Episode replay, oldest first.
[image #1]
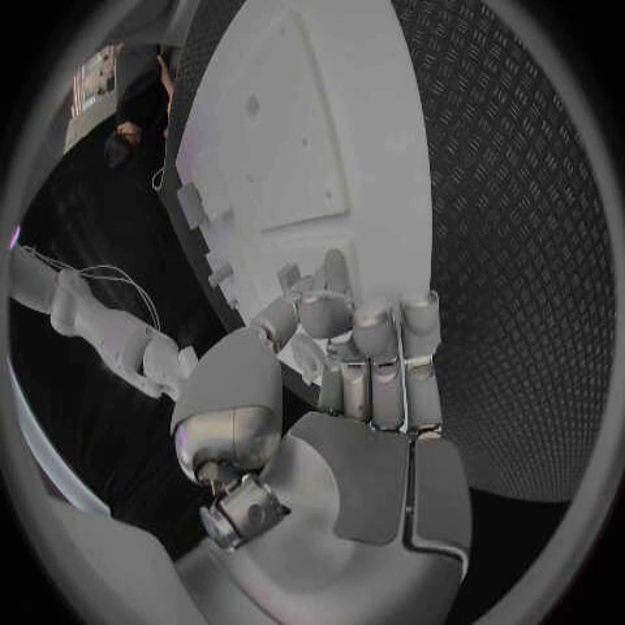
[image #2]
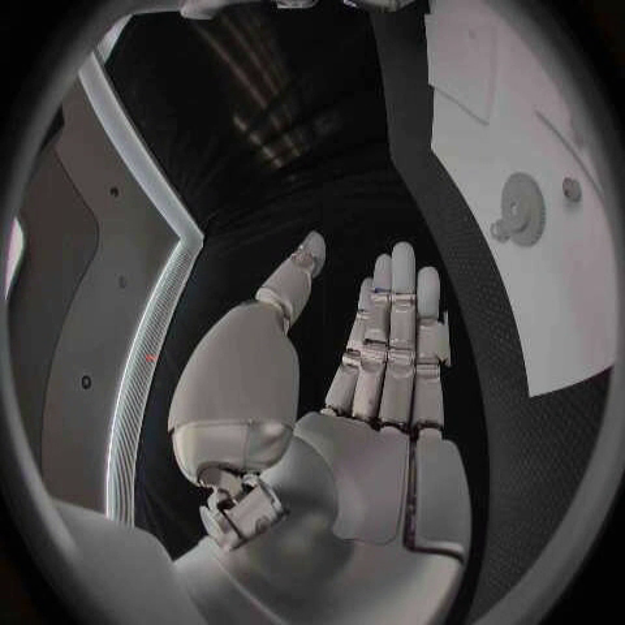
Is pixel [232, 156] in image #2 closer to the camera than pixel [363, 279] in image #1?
no

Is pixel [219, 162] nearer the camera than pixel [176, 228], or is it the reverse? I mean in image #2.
pixel [219, 162]

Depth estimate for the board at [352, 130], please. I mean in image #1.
8.2 cm

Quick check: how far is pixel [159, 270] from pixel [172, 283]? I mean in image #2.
16.0 cm

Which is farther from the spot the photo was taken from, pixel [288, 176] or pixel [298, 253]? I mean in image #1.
pixel [298, 253]

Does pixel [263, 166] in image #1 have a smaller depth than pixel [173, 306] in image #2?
yes

